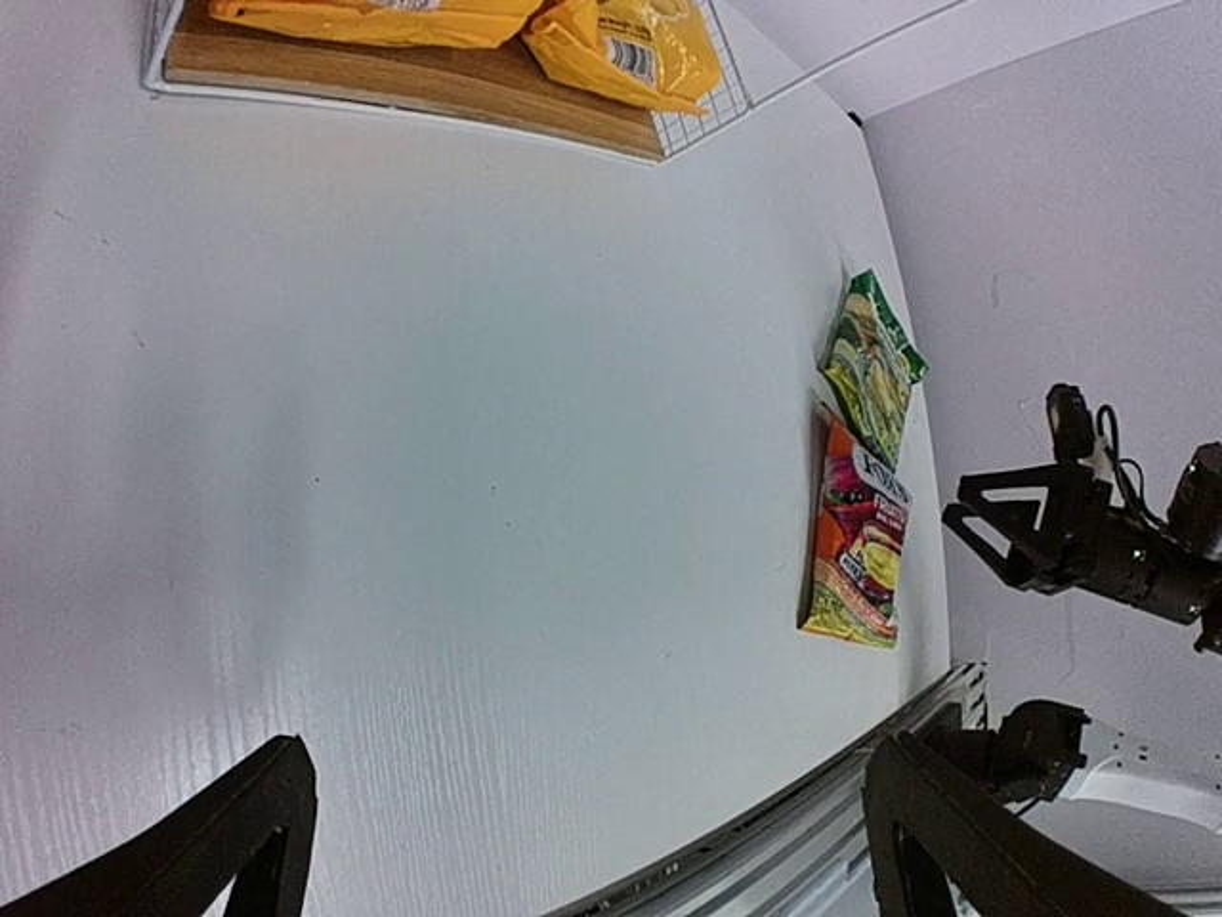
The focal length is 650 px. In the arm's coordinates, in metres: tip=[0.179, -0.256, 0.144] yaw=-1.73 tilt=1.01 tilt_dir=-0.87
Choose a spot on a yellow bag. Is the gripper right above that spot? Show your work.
Yellow bag: pixel (638, 52)
Where the gripper would land: (281, 681)
Gap right in the picture ≈ 0.110 m
Gap up in the picture ≈ 0.300 m
Picture right, in the arm's axes = (cos(yaw), sin(yaw)) = (cos(-1.73), sin(-1.73)) = (-0.159, -0.987)
Picture up, in the arm's axes = (-sin(yaw), cos(yaw)) = (0.987, -0.159)
Move = gap right × picture right + gap up × picture up = 0.110 × (-0.159, -0.987) + 0.300 × (0.987, -0.159) = (0.279, -0.156) m
Goal = tip + move = (0.179, -0.256) + (0.279, -0.156) = (0.458, -0.412) m
Length of the move = √(0.279² + (-0.156)²) = 0.320 m
Lined up (within 0.02 m)? 0.320 ≥ 0.02, so no
